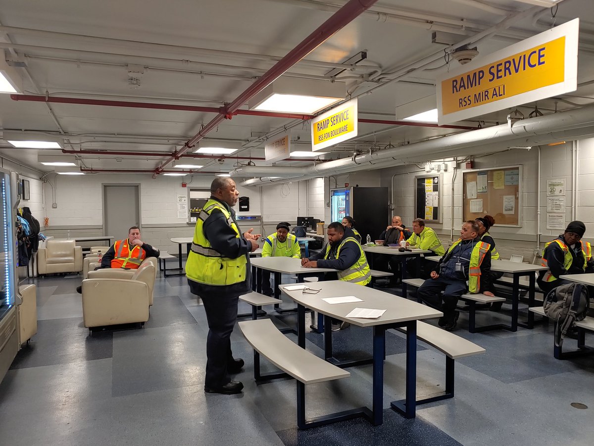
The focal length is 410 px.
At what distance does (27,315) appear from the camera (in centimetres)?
432

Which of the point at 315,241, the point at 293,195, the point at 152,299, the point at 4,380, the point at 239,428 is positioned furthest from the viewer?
the point at 293,195

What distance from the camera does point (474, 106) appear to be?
9.20 ft

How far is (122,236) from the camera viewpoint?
12.9 m

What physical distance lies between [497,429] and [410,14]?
2830mm

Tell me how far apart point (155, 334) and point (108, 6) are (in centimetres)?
350

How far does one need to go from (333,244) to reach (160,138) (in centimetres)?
397

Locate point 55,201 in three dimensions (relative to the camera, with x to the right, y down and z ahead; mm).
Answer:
(-7000, -625, 11805)

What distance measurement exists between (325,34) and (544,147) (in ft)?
16.9

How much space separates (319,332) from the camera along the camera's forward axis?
480cm

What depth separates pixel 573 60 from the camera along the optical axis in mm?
2234

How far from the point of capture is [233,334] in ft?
15.5

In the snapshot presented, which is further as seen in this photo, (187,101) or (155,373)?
(187,101)

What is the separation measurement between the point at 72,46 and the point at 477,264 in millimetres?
4747

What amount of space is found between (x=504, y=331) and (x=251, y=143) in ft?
16.1

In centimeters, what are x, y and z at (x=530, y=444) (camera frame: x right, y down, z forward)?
(146, 138, 255)

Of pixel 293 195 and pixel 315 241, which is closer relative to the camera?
pixel 315 241

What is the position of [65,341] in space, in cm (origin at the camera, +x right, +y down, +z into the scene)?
(-263, 134, 462)

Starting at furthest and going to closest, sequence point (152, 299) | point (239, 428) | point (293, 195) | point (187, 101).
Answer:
1. point (293, 195)
2. point (152, 299)
3. point (187, 101)
4. point (239, 428)

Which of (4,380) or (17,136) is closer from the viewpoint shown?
(4,380)

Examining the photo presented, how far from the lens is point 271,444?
2568 millimetres

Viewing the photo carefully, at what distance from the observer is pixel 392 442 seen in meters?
2.59

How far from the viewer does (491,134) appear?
5031 mm
